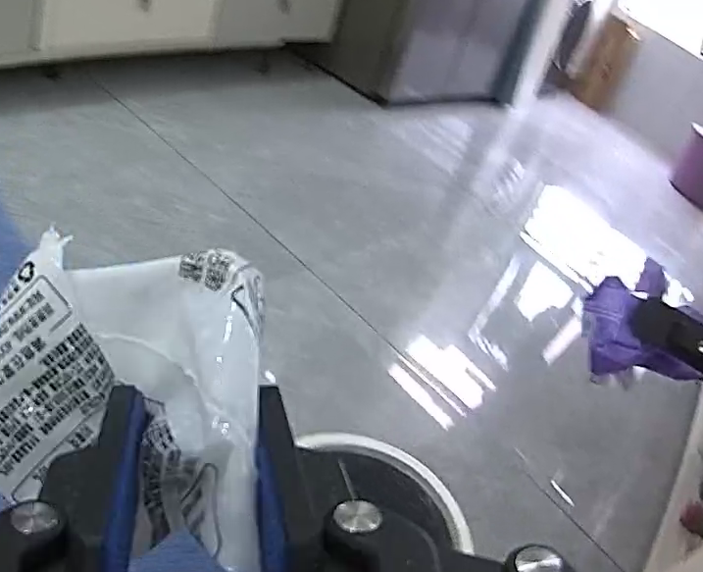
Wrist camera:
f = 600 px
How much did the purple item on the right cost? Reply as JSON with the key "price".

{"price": "can't tell from the photo"}

If I'm looking through this camera, how far away is the surface at 523,123?

The depth is 278cm.

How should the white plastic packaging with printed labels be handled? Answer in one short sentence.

Grip it gently but firmly so the thin plastic doesn't tear or slip.

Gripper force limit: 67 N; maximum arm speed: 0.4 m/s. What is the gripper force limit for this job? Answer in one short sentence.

The gripper force limit is 67 N.

Compute the depth of the surface at 64,357 in camera coordinates.

Somewhere near 11cm.

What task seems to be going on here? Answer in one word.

Cleaning

Depth estimate for the spot @ 59,5, please.

Somewhere near 132cm.

Camera-wise, the surface at 508,317 or the surface at 319,48, which is closer?

The surface at 508,317 is the nearer one.

